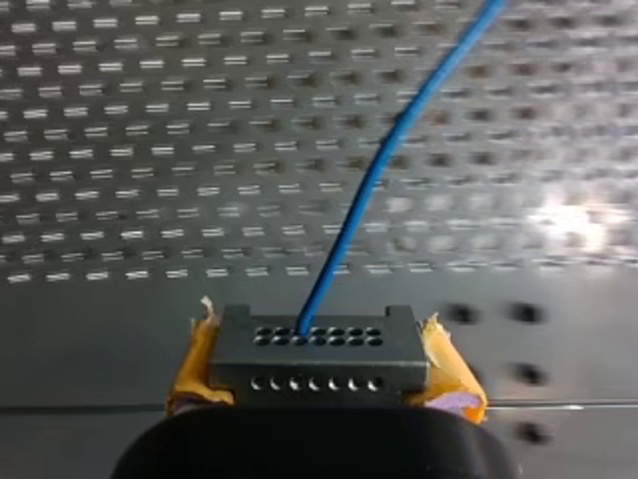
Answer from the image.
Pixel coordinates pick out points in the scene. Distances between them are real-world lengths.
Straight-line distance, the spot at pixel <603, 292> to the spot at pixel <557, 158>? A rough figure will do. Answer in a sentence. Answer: The Euclidean distance from the spot at pixel <603, 292> to the spot at pixel <557, 158> measures 68 millimetres.
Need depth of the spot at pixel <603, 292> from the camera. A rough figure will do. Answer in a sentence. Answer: As far as I can tell, the spot at pixel <603, 292> is 289 millimetres from the camera.
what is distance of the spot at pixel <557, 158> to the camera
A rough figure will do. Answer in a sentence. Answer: The spot at pixel <557, 158> sits 285 millimetres from the camera.
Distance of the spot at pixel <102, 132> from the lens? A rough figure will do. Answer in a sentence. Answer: Measured from the camera, the spot at pixel <102, 132> is 292 millimetres away.
